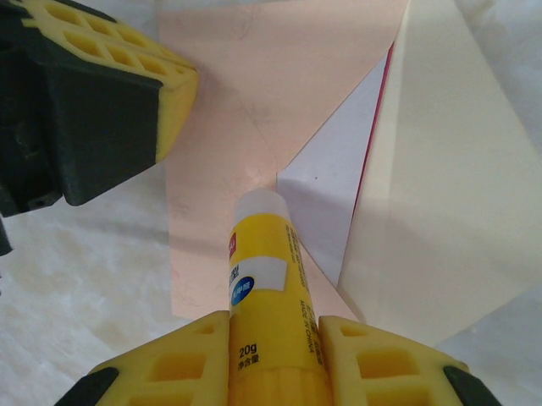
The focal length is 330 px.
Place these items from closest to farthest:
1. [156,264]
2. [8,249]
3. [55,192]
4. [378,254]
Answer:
[8,249], [55,192], [378,254], [156,264]

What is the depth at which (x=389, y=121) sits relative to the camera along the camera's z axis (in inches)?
5.34

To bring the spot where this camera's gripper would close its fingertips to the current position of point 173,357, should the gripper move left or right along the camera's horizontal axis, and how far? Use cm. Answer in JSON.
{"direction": "left", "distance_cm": 2.2}

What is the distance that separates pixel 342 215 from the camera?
0.492 ft

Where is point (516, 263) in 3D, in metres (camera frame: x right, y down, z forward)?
(0.100, 0.023, 0.134)

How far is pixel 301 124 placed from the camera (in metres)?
0.15

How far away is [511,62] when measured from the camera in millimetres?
120

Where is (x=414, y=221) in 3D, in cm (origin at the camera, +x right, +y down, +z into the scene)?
(6.1, 0.6, 14.1)

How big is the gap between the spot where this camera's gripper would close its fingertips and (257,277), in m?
0.02

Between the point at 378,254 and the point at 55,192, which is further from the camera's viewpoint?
the point at 378,254

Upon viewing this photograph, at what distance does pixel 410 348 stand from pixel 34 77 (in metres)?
0.12

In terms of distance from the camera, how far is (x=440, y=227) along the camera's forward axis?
139 mm

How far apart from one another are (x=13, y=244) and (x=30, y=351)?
0.292 feet

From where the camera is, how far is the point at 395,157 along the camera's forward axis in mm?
138

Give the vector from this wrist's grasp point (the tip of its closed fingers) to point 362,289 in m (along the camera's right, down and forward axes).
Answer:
(0.042, 0.004, 0.062)

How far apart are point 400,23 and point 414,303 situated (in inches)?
4.63

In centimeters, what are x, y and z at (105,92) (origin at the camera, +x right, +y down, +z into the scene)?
(-5.0, -3.4, 9.9)

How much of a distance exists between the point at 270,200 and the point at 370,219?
0.159 ft

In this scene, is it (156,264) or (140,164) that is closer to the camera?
(140,164)

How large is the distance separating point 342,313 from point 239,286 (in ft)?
0.27

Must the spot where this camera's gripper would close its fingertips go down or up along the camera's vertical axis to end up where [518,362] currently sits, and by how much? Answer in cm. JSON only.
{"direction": "down", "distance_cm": 3.2}

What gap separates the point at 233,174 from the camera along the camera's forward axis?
0.16 metres

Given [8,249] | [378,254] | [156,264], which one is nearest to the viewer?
[8,249]

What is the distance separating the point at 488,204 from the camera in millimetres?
132

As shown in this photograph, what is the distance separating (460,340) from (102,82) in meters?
0.17

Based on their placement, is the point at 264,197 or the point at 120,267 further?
the point at 120,267

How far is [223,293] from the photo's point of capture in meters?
0.18
